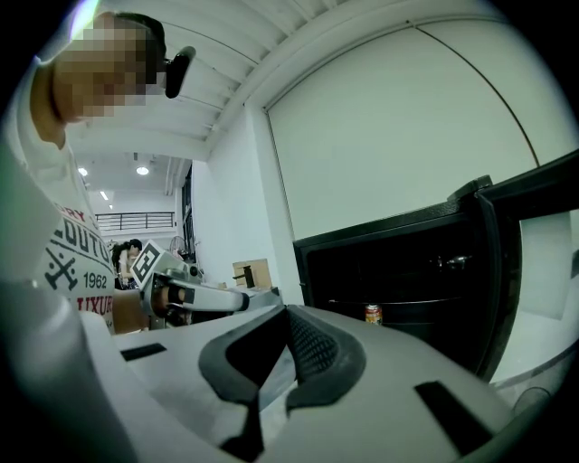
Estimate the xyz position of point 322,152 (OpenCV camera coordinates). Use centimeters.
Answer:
(22.8, -56.4, 83.6)

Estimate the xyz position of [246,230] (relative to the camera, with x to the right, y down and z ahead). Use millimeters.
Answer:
(-355, -38, 1107)

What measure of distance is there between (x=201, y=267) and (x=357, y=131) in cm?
270.9

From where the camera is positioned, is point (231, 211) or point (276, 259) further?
point (231, 211)

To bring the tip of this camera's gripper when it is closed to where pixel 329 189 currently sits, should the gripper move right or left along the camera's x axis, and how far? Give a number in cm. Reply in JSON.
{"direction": "right", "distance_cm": 26.9}

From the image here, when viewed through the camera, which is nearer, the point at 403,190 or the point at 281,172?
the point at 403,190

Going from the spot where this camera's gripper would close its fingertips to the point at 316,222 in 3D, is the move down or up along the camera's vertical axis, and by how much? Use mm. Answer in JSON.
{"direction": "up", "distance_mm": 141}

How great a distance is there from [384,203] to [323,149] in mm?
535

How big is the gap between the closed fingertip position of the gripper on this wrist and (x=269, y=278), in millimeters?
867

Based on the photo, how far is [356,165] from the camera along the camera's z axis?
2.305 ft

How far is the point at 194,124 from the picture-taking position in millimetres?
1293

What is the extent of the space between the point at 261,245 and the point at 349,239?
820 mm

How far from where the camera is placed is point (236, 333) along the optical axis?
0.061 metres

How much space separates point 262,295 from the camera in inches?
29.81

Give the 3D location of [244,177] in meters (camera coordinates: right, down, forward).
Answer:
(-0.386, -0.498, 1.106)

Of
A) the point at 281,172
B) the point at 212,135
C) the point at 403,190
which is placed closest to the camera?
the point at 403,190

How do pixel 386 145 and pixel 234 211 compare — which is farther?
pixel 234 211

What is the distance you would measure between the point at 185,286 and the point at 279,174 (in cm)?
111.3

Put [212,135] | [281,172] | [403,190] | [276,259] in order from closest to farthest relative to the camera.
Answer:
[403,190] → [276,259] → [281,172] → [212,135]

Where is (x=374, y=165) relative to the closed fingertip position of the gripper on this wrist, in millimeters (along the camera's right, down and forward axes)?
(481, -434, 527)

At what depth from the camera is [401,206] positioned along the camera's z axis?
572 millimetres

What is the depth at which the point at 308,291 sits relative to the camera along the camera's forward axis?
308 mm

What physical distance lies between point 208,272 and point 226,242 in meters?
0.883

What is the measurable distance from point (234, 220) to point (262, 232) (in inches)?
17.30

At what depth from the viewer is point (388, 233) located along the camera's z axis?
188mm

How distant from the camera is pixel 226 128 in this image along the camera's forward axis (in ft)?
4.582

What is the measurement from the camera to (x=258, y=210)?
3.248 ft
